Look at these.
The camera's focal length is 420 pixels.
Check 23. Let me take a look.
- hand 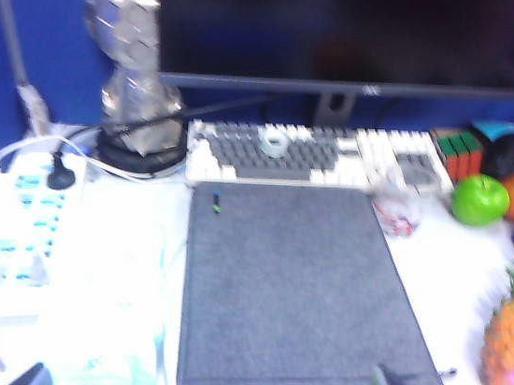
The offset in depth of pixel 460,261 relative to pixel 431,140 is -14.6cm.
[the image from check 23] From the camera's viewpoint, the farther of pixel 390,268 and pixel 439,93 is pixel 439,93.
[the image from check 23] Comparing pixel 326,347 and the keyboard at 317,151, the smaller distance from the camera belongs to pixel 326,347.
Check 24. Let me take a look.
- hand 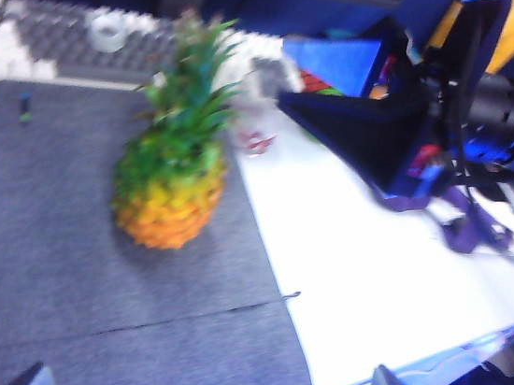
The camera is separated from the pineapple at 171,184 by 35.8cm.
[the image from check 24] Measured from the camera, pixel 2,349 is 32.4cm away.
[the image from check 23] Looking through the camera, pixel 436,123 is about 84.5cm away.
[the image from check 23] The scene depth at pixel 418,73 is 62.5cm.
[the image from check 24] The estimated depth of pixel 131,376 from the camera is 34.5cm.
